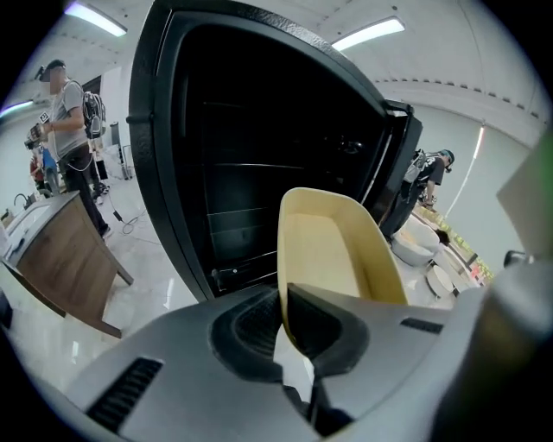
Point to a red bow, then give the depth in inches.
The camera can't see the red bow from here.
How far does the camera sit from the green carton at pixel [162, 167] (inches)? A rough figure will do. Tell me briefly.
There isn't a green carton in this view.
Where in the image do you see any container, and how far from the camera (in inches)?
[333, 249], 6 inches
Report the depth value at point [175, 260]. Give it in inches. A rough figure will do. Tell me briefly.
Approximately 5 inches.
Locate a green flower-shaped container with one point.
No green flower-shaped container in view, so I can't say.
What's the distance from my viewpoint to point [382, 201] (inches)? A rough figure will do. Tell me briefly.
Approximately 9 inches.
